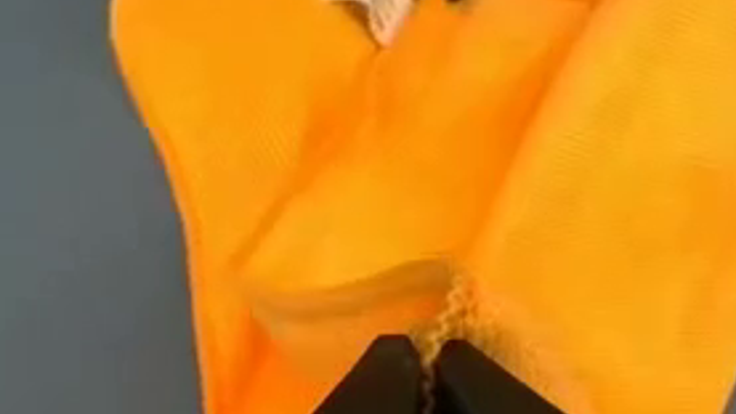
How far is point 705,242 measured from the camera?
10.44 inches

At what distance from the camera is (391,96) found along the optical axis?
27.2 centimetres

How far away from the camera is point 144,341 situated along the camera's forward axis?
0.259 m

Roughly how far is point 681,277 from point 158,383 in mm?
162

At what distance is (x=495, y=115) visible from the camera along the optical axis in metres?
0.271

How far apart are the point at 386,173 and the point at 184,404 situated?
0.304 ft

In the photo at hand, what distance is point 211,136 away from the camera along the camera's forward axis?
0.261 m

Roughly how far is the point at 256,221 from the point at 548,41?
110 mm

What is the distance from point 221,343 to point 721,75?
17.0 cm

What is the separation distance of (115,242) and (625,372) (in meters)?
0.159

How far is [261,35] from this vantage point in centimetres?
27.0

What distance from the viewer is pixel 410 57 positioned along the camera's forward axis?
0.275m

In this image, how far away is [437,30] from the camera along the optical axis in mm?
278

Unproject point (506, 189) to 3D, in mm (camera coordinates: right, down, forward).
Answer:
(39, -5, 249)

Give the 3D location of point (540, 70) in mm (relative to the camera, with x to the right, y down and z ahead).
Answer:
(54, -43, 276)

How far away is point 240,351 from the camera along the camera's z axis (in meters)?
0.244

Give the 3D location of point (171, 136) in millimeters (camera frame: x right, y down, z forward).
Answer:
(-60, -21, 259)

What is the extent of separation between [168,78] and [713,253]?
0.575 ft
